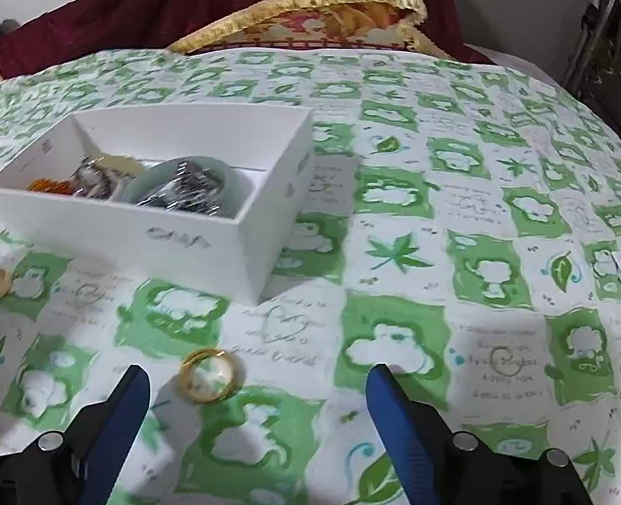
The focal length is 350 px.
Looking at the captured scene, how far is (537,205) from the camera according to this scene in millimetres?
188

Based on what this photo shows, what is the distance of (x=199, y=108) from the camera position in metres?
0.183

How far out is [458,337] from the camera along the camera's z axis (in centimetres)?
13.0

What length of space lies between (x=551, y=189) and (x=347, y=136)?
149mm

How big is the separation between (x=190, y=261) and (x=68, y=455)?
0.285 feet

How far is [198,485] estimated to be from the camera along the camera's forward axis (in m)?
0.091

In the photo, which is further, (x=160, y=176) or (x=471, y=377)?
(x=160, y=176)

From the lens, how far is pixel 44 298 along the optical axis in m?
0.139

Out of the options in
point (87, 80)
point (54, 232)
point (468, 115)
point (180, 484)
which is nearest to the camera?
point (180, 484)

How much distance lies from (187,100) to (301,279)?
0.757ft

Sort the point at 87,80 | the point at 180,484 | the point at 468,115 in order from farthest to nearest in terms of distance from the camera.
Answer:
1. the point at 87,80
2. the point at 468,115
3. the point at 180,484

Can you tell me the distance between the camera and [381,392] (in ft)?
0.328

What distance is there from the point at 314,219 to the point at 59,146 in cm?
19.3

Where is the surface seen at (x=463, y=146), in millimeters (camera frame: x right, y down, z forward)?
(111, -76, 227)

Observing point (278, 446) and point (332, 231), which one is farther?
point (332, 231)

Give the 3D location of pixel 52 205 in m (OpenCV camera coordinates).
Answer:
(-0.117, -0.025, 0.129)

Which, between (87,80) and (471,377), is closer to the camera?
(471,377)

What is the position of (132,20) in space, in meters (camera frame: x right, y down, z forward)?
(-0.224, -0.326, 0.356)

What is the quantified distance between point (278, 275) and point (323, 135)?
0.121 m

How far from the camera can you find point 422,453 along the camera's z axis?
70 millimetres

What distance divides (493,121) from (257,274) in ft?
0.851

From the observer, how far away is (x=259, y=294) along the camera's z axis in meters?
0.141

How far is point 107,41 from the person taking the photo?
37.1 cm
